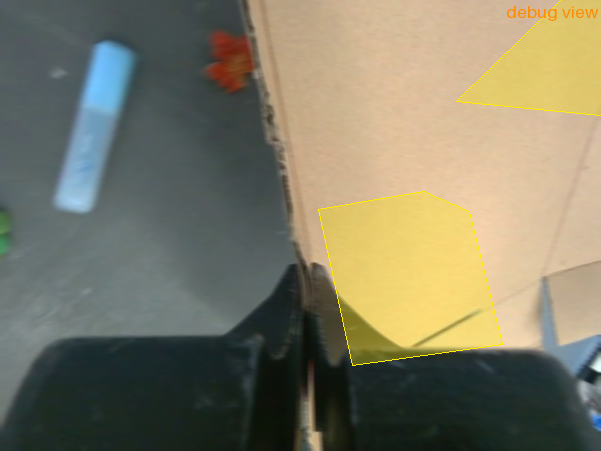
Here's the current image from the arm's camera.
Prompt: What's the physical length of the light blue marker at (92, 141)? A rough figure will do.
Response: About 12 centimeters.

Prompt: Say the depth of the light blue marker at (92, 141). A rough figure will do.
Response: About 26 centimeters.

